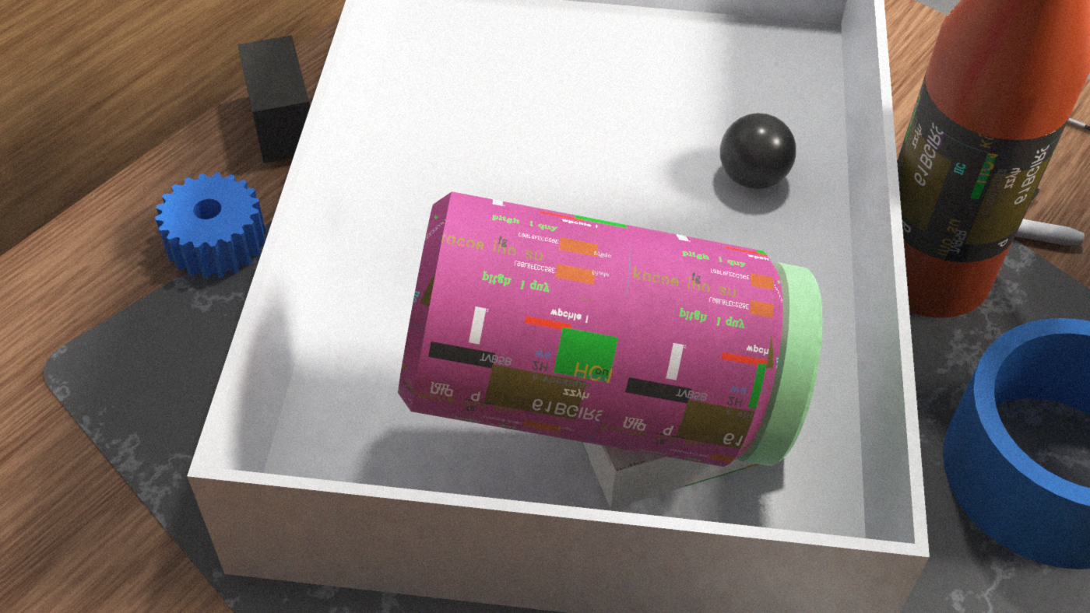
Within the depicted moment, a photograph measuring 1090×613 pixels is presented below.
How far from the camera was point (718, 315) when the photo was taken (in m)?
0.452

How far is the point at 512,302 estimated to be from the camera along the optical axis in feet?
1.458

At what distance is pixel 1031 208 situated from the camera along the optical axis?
648 mm

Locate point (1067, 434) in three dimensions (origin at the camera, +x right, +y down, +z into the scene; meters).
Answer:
(0.229, 0.056, 0.562)

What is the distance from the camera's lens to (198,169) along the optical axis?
25.76 inches

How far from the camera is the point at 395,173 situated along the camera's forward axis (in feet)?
2.132

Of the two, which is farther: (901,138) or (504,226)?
(901,138)

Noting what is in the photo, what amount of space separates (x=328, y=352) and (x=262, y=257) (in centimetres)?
7.4

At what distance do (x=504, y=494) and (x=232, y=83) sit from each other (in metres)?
0.596

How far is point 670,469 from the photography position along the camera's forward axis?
0.522 m

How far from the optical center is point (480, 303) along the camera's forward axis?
443mm

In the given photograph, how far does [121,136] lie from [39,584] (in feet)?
1.687

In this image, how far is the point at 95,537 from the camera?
1.716 ft

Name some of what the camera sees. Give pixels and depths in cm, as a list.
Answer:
- gear (211, 225): 60.0 cm
- block (276, 95): 63.8 cm

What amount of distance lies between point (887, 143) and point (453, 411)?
9.32 inches

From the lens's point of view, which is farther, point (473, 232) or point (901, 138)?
point (901, 138)

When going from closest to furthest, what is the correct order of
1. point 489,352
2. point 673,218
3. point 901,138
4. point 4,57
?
point 489,352 < point 673,218 < point 901,138 < point 4,57

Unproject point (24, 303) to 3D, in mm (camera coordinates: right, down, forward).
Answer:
(-242, -1, 598)
